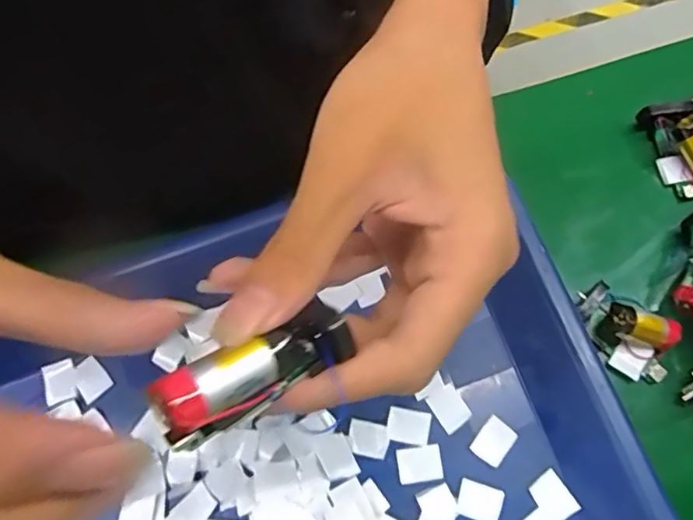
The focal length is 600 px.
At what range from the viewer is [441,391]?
0.289 m

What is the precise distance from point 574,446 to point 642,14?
1345mm

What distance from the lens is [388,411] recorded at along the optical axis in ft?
0.947

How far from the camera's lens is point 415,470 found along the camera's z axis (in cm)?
27.9

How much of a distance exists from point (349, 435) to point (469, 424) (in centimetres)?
5.8

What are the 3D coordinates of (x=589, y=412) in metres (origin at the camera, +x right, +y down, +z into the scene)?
(0.108, 0.068, 0.258)

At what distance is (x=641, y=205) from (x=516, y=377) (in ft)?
0.388

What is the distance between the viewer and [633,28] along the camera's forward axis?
1313mm

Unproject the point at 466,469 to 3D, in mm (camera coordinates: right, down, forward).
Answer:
(56, 98, 276)

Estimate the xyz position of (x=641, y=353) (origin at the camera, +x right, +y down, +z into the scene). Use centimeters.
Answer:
(14.4, 4.5, 28.1)

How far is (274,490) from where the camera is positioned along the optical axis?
0.281 m

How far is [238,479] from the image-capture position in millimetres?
287

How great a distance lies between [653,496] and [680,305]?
0.317ft

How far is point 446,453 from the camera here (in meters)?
0.280

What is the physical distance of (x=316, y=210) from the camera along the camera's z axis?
174 mm

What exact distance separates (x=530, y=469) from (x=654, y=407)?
7.1 centimetres

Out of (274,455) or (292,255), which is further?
(274,455)

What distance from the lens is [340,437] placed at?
287 mm

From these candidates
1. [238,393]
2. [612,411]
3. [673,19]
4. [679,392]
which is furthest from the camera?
[673,19]

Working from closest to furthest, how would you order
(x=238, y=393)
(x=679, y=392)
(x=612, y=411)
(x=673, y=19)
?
(x=238, y=393), (x=612, y=411), (x=679, y=392), (x=673, y=19)

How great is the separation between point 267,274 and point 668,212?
0.796 feet

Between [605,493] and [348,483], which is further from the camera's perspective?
[348,483]

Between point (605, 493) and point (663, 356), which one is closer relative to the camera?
point (605, 493)
